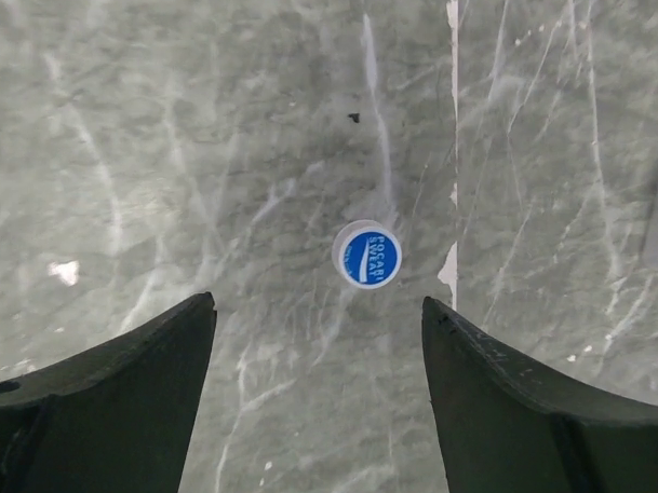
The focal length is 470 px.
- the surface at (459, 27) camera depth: 21 centimetres
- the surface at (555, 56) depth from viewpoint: 22 centimetres
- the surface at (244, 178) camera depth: 21 centimetres
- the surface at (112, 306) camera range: 21 centimetres
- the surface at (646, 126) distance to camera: 23 centimetres
